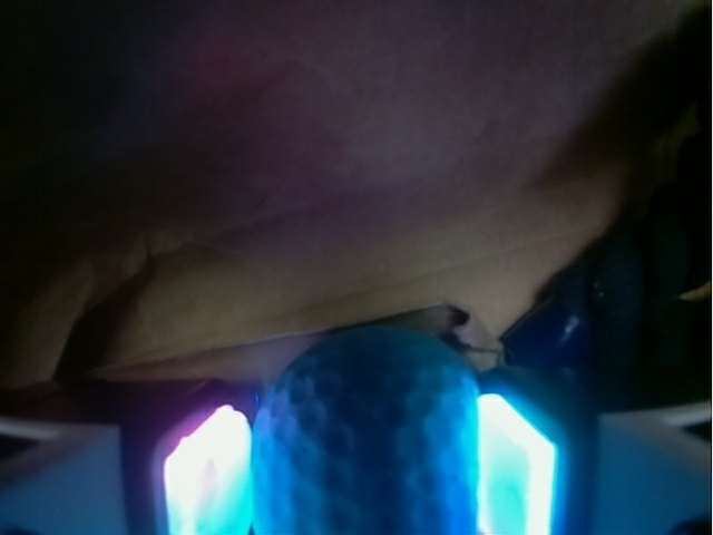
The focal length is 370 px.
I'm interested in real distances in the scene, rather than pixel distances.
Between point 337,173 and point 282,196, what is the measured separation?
10 millimetres

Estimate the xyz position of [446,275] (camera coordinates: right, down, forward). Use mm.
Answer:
(21, 1, 72)

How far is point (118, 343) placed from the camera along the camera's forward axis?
0.069 m

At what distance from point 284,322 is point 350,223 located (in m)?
0.023

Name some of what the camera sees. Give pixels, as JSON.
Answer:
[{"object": "dimpled blue ball", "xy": [368, 436]}]

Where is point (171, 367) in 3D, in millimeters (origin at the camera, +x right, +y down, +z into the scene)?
(-33, 18, 71)

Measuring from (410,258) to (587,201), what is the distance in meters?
0.038

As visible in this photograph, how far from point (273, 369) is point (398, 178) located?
43mm

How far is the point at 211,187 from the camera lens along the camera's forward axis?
0.062 metres

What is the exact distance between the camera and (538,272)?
0.237ft

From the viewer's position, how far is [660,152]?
0.225 feet

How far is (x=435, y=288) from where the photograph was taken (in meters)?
0.072

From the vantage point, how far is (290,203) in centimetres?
6.5

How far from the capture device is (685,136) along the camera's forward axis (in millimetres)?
67

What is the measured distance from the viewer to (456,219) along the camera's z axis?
0.228 feet
